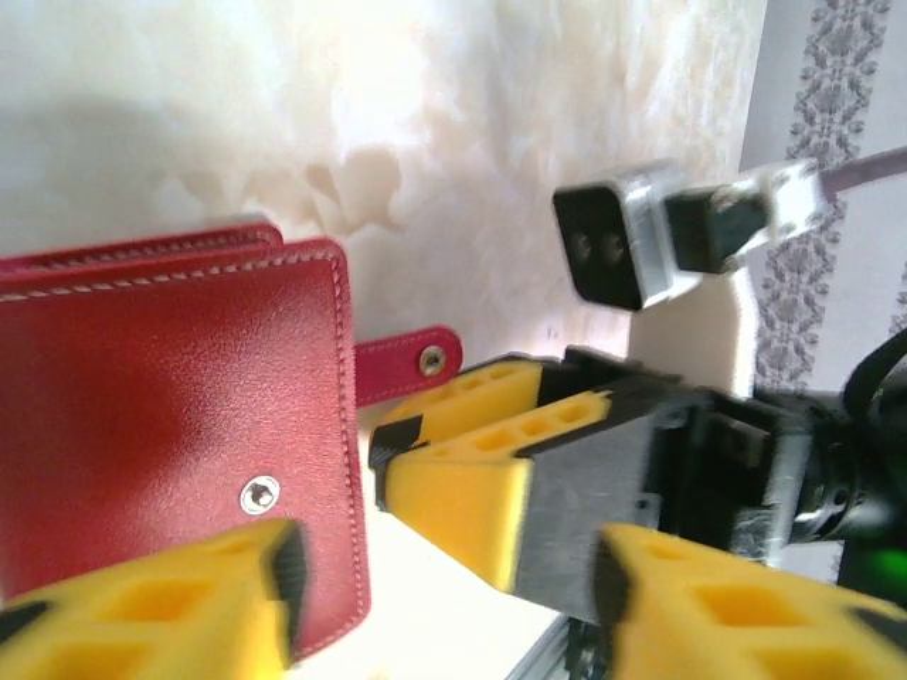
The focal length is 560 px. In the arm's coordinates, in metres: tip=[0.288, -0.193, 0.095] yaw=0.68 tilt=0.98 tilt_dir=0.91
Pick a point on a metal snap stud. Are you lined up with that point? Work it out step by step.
Metal snap stud: pixel (260, 495)
Going straight down, the gripper lands at: (258, 464)
Gap right in the image ≈ -0.001 m
Gap up in the image ≈ -0.007 m
Image right, in the arm's axes = (cos(yaw), sin(yaw)) = (cos(0.68), sin(0.68)) = (0.778, 0.629)
Image up, in the arm's axes = (-sin(yaw), cos(yaw)) = (-0.629, 0.778)
Move = gap right × image right + gap up × image up = -0.001 × (0.778, 0.629) + (-0.007) × (-0.629, 0.778) = (0.004, -0.006) m
Target = tip + move = (0.288, -0.193) + (0.004, -0.006) = (0.292, -0.199) m
Distance to move = √(0.004² + (-0.006)²) = 0.007 m
Lined up (within 0.02 m)? 0.007 < 0.02, so yes
